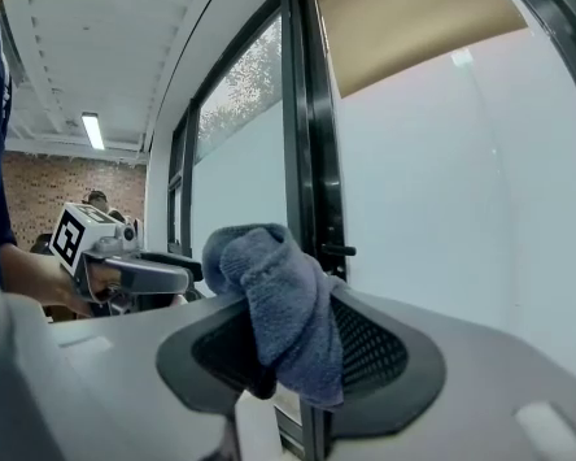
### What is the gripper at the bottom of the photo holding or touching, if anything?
It is holding a bluish-grey cloth between its jaws.

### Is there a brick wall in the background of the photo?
Yes, there is a brick wall in the background on the left.

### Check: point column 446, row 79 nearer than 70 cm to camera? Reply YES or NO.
YES.

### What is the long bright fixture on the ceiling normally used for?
It is normally used for lighting a room.

